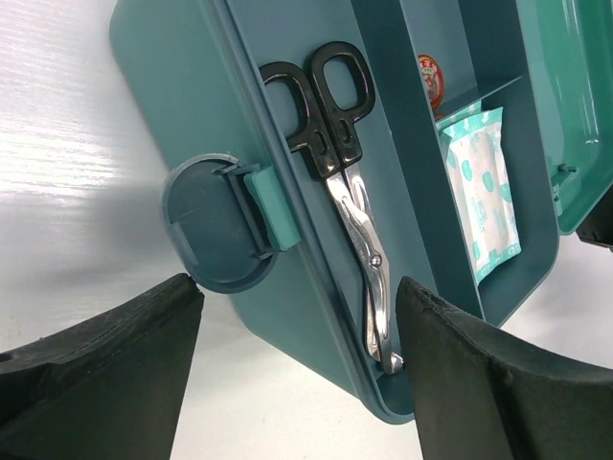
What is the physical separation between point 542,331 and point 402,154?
0.413 m

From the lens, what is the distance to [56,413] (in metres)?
0.066

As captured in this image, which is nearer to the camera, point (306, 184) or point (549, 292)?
point (306, 184)

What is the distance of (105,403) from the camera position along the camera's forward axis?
8.1 cm

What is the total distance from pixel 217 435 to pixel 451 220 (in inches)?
7.72

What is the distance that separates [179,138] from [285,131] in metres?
0.059

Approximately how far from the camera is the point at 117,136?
221mm

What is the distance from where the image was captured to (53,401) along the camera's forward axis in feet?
0.214

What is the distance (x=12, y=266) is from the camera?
0.198 m

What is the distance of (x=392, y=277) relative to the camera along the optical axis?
0.194 meters

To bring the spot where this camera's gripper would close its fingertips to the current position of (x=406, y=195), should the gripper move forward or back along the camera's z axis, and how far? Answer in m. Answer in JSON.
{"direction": "forward", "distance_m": 0.048}

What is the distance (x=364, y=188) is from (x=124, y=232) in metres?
0.134

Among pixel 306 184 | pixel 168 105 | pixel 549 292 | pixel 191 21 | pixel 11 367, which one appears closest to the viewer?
pixel 11 367

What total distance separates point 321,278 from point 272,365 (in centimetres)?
16.2

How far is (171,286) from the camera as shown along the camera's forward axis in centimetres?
12.7

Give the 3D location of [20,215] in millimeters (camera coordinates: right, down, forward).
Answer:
(-137, -7, 198)

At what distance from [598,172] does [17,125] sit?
396 mm

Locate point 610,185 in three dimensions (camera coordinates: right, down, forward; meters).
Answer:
(0.254, -0.037, 0.343)

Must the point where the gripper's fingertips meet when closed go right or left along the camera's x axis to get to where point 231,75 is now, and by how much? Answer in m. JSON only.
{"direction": "left", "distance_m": 0.019}

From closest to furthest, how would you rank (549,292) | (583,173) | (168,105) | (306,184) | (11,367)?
(11,367) → (306,184) → (168,105) → (583,173) → (549,292)

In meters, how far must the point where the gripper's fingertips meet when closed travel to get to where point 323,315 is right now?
0.017

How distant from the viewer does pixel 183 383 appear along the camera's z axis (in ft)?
0.421

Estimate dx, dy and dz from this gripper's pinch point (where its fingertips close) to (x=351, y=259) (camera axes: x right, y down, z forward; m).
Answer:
(0.023, -0.006, 0.026)

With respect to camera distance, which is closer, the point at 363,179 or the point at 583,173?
the point at 363,179

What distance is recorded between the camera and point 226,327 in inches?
10.30

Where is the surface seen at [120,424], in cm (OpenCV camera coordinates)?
(-4.0, 4.1, 8.7)

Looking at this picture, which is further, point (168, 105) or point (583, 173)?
point (583, 173)
